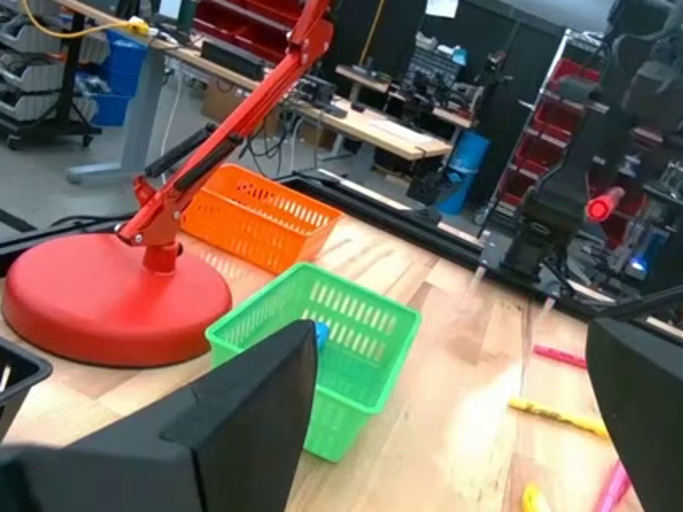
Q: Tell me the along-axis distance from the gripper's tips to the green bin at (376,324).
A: about 296 millimetres
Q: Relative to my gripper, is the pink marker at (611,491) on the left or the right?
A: right
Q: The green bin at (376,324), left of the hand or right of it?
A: left
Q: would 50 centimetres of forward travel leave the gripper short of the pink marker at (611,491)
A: no
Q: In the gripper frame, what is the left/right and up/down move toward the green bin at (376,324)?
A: left 40 millimetres / down 148 millimetres
